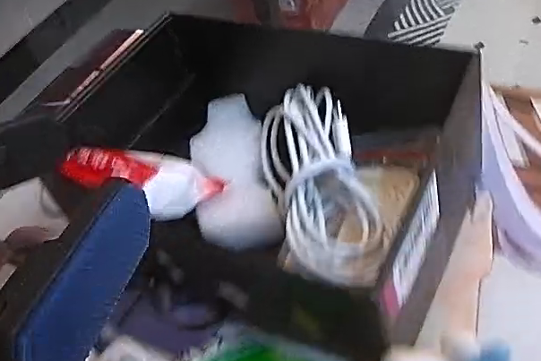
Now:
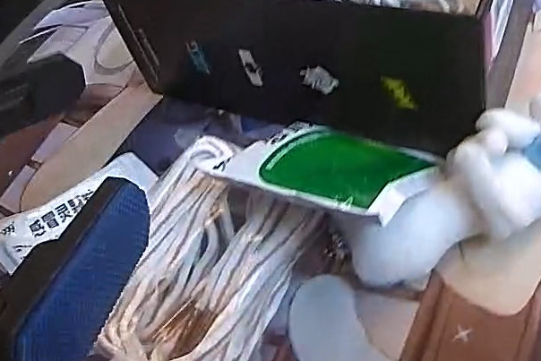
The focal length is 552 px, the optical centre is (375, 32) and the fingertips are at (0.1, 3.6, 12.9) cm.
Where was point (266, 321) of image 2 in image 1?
out of view
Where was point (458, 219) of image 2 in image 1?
out of view
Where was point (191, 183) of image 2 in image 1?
out of view
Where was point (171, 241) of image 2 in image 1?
out of view
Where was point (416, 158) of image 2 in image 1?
out of view
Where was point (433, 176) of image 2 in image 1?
out of view
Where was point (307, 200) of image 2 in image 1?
out of view
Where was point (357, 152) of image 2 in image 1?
out of view
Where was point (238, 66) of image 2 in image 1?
[159, 261]
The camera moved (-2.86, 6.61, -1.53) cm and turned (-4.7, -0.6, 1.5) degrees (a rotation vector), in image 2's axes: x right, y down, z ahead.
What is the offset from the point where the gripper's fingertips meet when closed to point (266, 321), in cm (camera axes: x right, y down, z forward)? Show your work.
Same point in image 1: out of view, so can't triangulate
Depth ≈ 16.1 cm
Right of the camera ≈ -3.6 cm
Down from the camera ≈ 9.5 cm
Offset = (right, down, depth) − fingertips = (-3.6, 9.5, 16.1) − (0.1, 3.6, 12.9) = (-3.7, 5.9, 3.2) cm
Between the fingers? no
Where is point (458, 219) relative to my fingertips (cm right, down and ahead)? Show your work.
Same point in image 1: out of view, so can't triangulate
Depth ≈ 17.2 cm
Right of the camera ≈ 2.7 cm
Down from the camera ≈ 6.1 cm
Offset = (right, down, depth) − fingertips = (2.7, 6.1, 17.2) − (0.1, 3.6, 12.9) = (2.6, 2.5, 4.3) cm
Between the fingers? no
